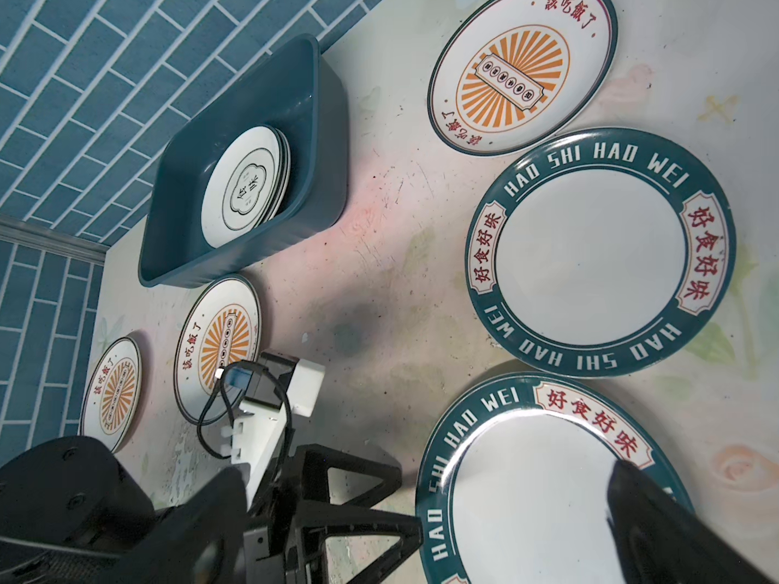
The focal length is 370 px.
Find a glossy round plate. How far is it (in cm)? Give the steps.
Position in the image: (602, 234)
Edge pixels: (590, 129), (610, 375)
Span in pixels = √((610 - 590)² + (375 - 129)²) = 247 px
Actual span ≈ 18.0 cm
Distance = focal length × actual span / span in pixels = 370 × 18.0 / 247 = 27.0 cm
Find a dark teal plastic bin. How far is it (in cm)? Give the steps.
Position in the image: (289, 94)
Edge pixels: (139, 261), (346, 105)
Span in pixels = √((346 - 139)² + (261 - 105)²) = 259 px
Actual span ≈ 36.2 cm
Distance = focal length × actual span / span in pixels = 370 × 36.2 / 259 = 51.7 cm
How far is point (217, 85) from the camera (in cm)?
59.8
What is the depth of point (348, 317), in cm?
39.5
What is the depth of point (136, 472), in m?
0.528
